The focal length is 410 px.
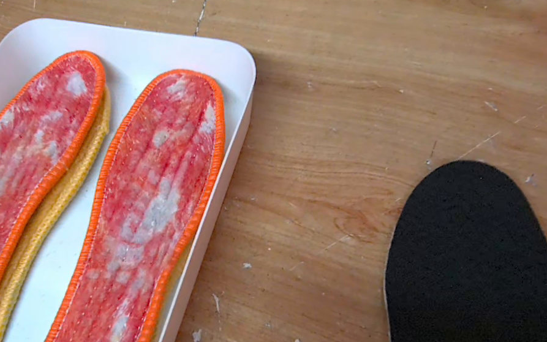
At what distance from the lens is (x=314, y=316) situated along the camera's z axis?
0.22m

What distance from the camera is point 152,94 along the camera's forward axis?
0.27 meters

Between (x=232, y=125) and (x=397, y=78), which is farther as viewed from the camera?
(x=397, y=78)

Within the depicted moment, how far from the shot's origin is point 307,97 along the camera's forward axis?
29.3 centimetres

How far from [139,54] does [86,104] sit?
50mm

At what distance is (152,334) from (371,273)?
4.78 inches

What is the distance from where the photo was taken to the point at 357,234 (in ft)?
0.80

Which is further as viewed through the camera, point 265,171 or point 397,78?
point 397,78

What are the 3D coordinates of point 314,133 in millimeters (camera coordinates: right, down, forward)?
(24, -22, 278)

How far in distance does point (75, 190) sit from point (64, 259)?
42 mm

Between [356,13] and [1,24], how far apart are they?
0.30 metres

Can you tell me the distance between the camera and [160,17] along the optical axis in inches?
13.37

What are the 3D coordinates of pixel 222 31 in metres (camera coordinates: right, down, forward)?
(-0.042, -0.099, 0.328)

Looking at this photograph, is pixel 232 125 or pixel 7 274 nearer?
pixel 7 274

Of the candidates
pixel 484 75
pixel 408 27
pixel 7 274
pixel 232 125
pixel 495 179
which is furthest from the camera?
pixel 408 27

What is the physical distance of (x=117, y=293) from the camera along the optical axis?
205mm

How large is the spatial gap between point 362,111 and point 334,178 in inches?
1.98

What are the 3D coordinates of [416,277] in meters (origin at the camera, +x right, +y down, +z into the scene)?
(0.072, 0.053, 0.226)

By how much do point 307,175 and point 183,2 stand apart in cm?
18.3

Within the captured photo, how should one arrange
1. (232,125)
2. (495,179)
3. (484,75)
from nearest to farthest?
1. (495,179)
2. (232,125)
3. (484,75)

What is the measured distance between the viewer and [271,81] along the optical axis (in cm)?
30.1

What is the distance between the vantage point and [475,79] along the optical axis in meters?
0.29

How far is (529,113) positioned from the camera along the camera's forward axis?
0.921 feet
